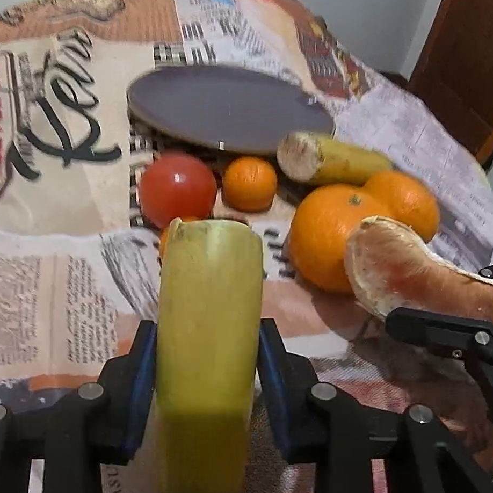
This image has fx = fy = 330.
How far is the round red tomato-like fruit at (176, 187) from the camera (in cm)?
19.9
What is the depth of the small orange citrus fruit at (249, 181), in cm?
22.6
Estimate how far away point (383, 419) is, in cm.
6.7
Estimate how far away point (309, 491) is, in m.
0.112
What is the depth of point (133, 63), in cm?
35.7
